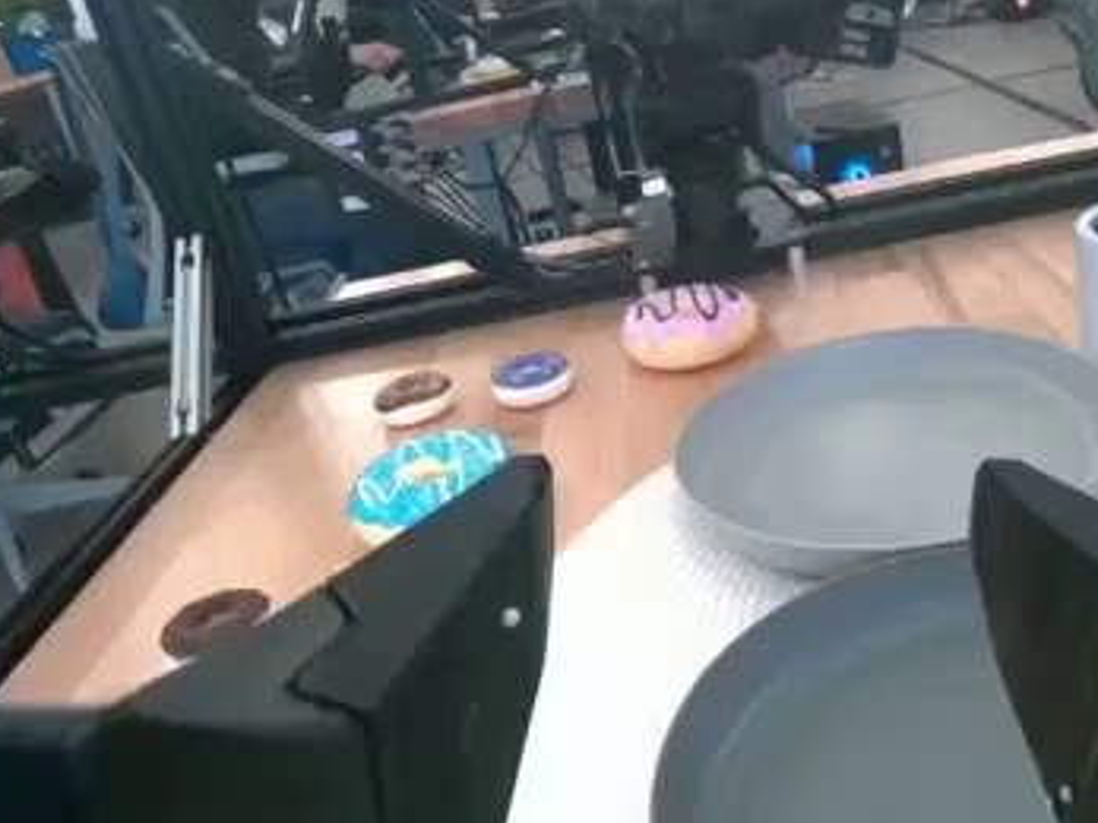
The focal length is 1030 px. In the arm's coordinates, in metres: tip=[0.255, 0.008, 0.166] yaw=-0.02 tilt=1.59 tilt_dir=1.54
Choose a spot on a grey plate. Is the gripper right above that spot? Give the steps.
Grey plate: at (833, 451)
Going straight down, the gripper lands: below the picture
Error right in the picture ≈ 0.039 m
Error up in the picture ≈ 0.344 m
Picture right, in the arm's axes = (cos(yaw), sin(yaw)) = (cos(-0.02), sin(-0.02)) = (1.000, -0.020)
Picture up, in the arm's axes = (-sin(yaw), cos(yaw)) = (0.020, 1.000)
Move = error right * picture right + error up * picture up = 0.039 * (1.000, -0.020) + 0.344 * (0.020, 1.000) = (0.046, 0.343) m
New position = tip + move = (0.255, 0.008) + (0.046, 0.343) = (0.301, 0.351) m
Distance to move = sqrt(0.046^2 + 0.343^2) = 0.346 m
Lined up (within 0.02 m)? 0.346 >= 0.02, so no
